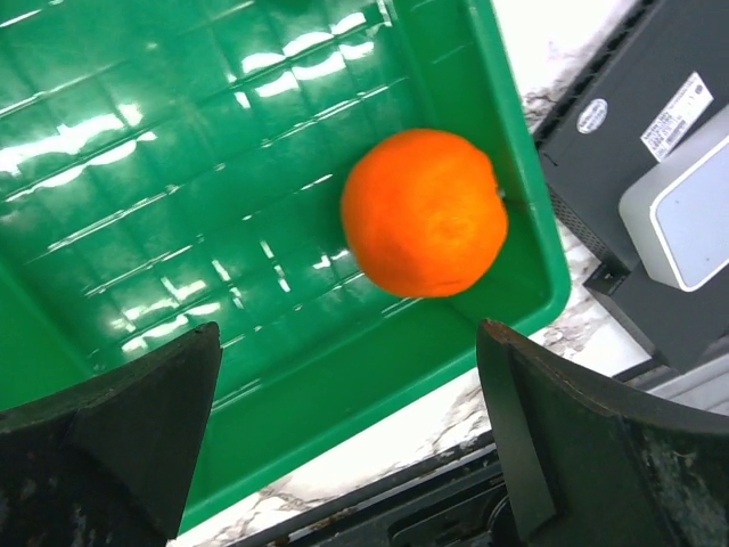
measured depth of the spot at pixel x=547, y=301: 214 mm.
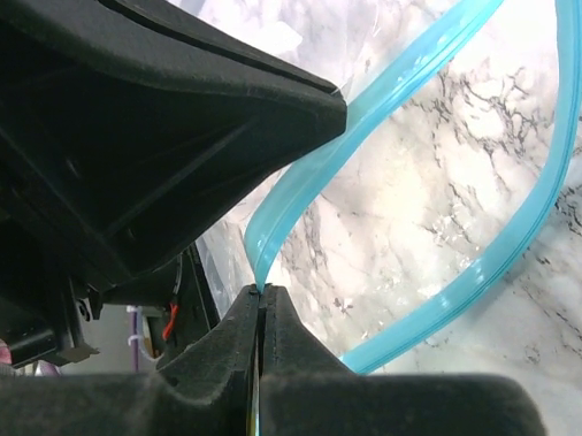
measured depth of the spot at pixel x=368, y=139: 253 mm.
